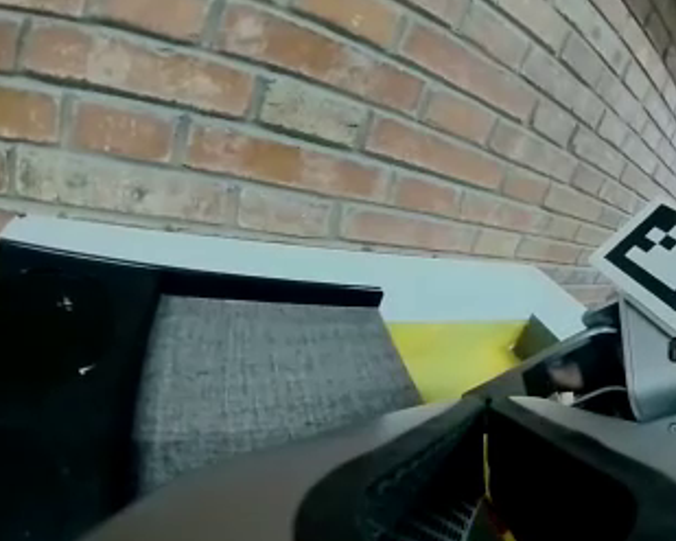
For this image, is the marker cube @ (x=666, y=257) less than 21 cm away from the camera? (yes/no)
Yes
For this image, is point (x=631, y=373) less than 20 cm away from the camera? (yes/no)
Yes
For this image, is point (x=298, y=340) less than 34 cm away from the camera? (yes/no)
Yes
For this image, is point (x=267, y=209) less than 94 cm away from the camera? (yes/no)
Yes
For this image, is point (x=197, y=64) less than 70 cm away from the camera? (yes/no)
Yes
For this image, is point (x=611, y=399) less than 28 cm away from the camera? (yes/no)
Yes
